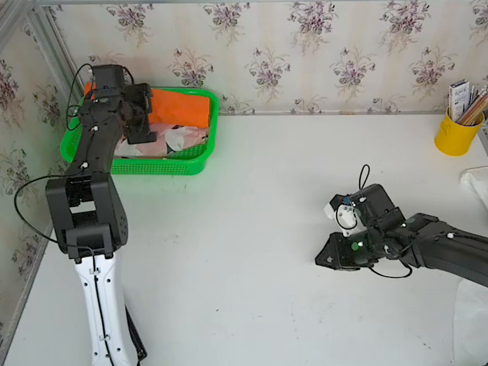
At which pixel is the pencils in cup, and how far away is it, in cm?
(467, 103), 109.2 cm
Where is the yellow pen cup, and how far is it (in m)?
(453, 138), 1.119 m
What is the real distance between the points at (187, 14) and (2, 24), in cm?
39.4
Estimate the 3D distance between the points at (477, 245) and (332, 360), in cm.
41.1
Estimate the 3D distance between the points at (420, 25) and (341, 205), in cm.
54.2
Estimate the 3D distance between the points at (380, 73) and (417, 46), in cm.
11.8
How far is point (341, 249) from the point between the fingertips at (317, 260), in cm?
10.6
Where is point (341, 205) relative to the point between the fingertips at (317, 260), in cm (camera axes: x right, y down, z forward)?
4.3, -12.0, -4.3
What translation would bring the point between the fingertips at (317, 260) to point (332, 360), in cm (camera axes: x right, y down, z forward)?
2.3, 18.0, -6.0
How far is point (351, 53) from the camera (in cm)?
113.9
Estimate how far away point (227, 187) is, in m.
1.106
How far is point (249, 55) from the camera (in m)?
1.138
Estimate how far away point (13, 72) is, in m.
0.920
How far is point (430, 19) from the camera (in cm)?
105.9
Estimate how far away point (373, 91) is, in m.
1.222
